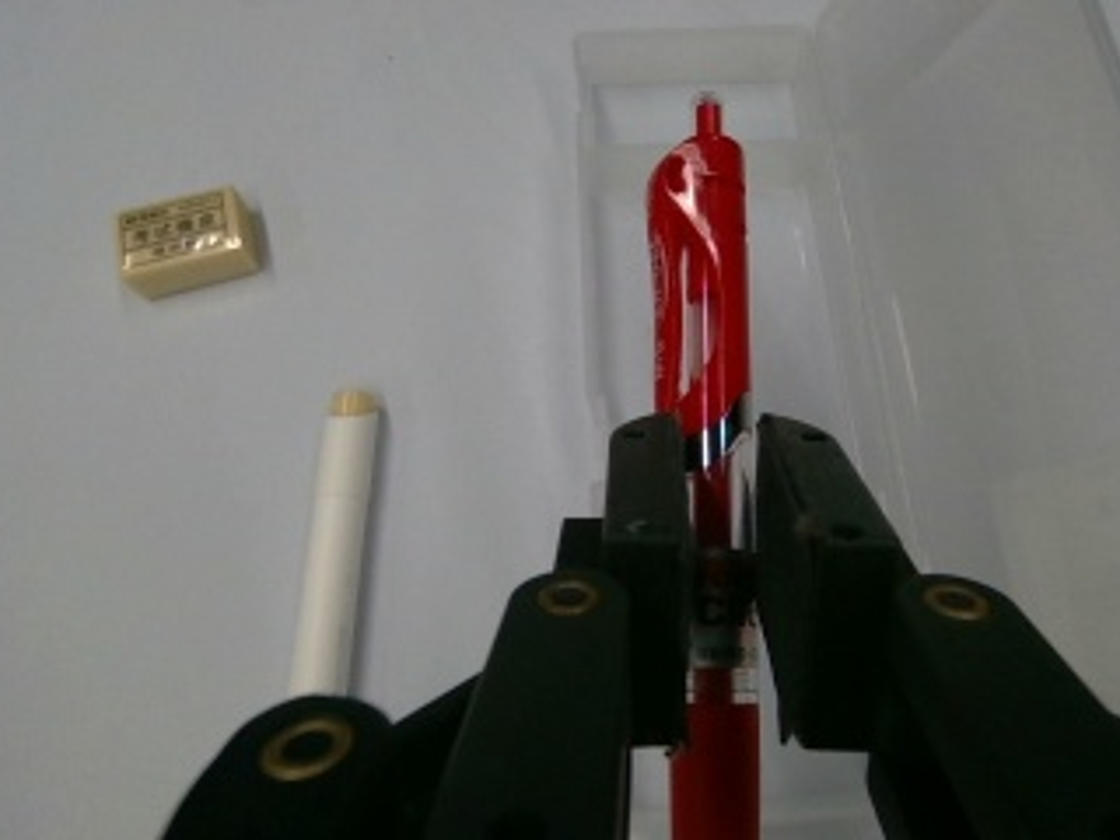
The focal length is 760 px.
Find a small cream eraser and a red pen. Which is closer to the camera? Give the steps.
Small cream eraser: pixel (190, 243), depth ≈ 20.5 cm
Red pen: pixel (694, 201), depth ≈ 9.4 cm
Comparison: 9.4 < 20.5
Answer: red pen
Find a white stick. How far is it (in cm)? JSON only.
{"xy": [348, 439], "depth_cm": 18.8}
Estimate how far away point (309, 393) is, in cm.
20.4
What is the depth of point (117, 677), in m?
0.179
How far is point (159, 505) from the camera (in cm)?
19.3
